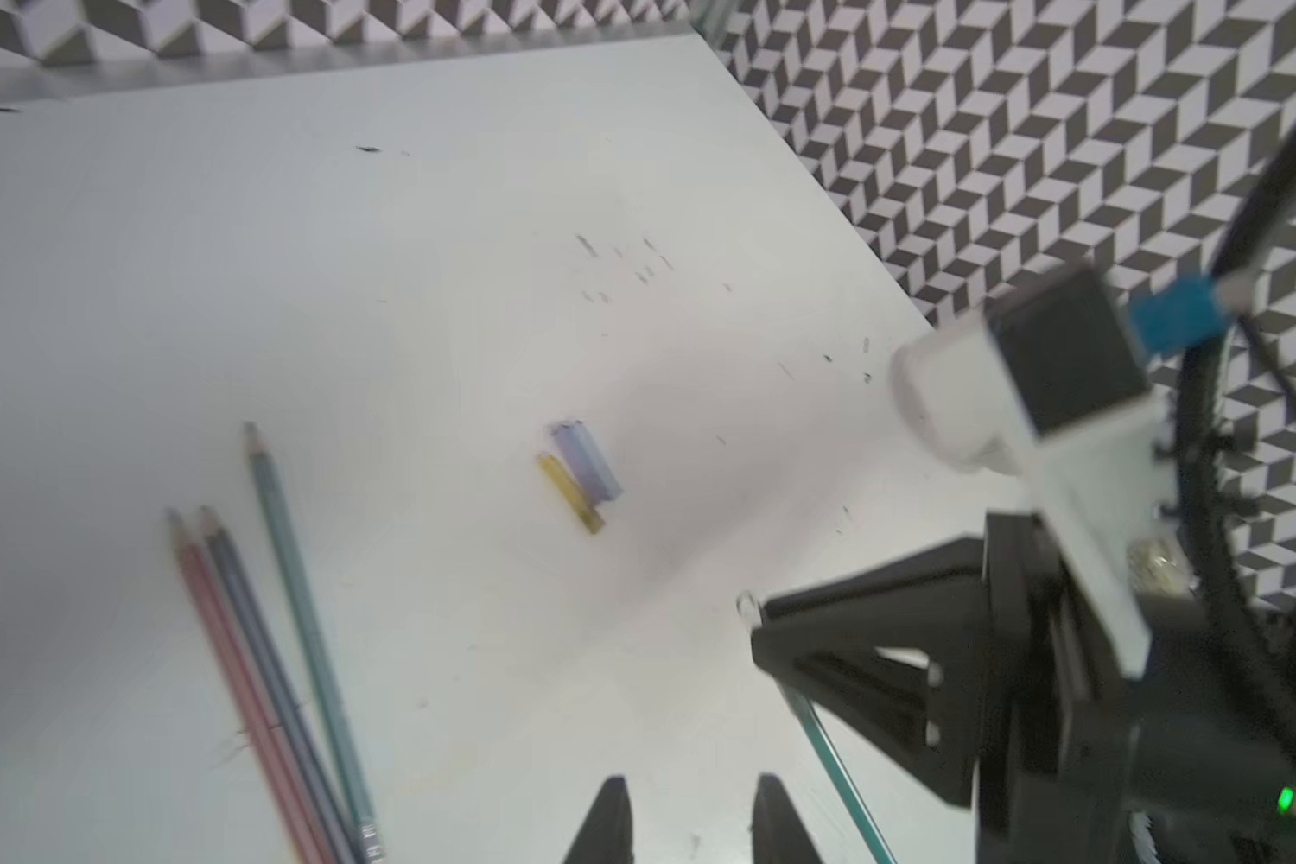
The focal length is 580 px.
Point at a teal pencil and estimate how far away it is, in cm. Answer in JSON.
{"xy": [272, 499], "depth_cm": 25.8}
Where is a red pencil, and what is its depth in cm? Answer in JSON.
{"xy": [266, 744], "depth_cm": 22.4}
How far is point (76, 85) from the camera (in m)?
0.291
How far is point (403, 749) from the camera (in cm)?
24.4
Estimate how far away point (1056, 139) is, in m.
0.517
